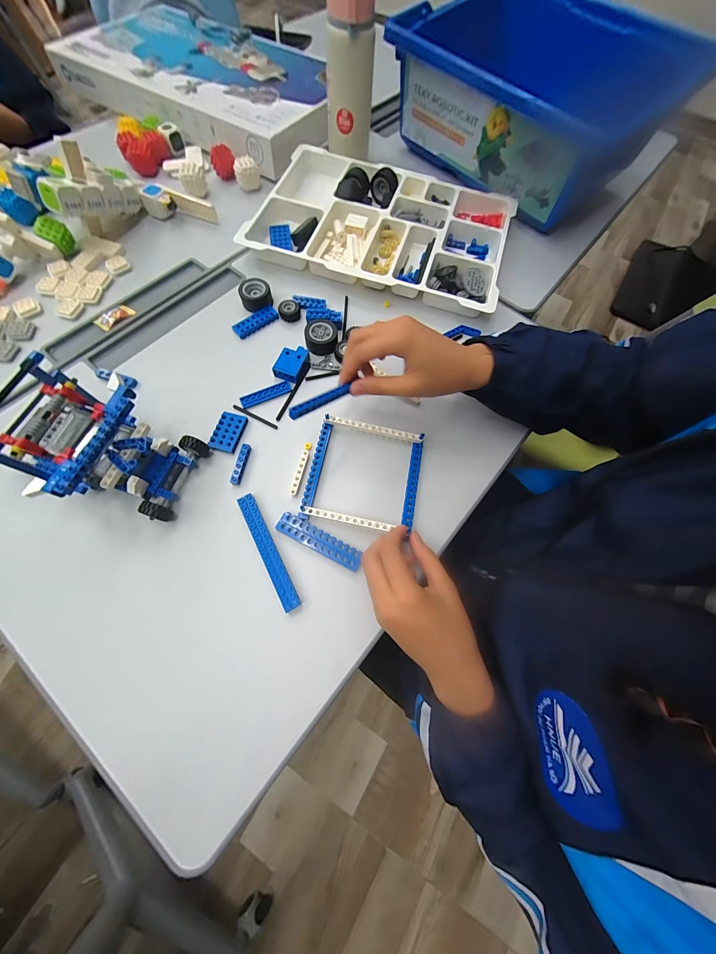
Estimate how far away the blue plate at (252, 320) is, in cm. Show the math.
Opposite edges: (235, 334), (276, 309)
Physical size ≈ 6.5 cm
Size in pixels = √((276 − 235)² + (334 − 309)²) = 48 px
Focal length ≈ 300 px
Depth = focal length × physical size / size in pixels = 300 × 6.5 / 48 = 40.6 cm
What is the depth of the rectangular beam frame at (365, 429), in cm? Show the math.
Opposite edges: (300, 502), (413, 526)
Physical size ≈ 12.9 cm
Size in pixels = √((413 − 300)² + (526 − 502)²) = 116 px
Depth = focal length × physical size / size in pixels = 300 × 12.9 / 116 = 33.4 cm
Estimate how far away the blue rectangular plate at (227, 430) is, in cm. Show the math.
Opposite edges: (235, 412), (218, 451)
Physical size ≈ 5.0 cm
Size in pixels = √((235 − 218)² + (451 − 412)²) = 43 px
Depth = focal length × physical size / size in pixels = 300 × 5.0 / 43 = 34.9 cm
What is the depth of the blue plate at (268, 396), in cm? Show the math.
Opposite edges: (240, 405), (291, 384)
Physical size ≈ 6.8 cm
Size in pixels = √((291 − 240)² + (405 − 384)²) = 55 px
Depth = focal length × physical size / size in pixels = 300 × 6.8 / 55 = 37.1 cm
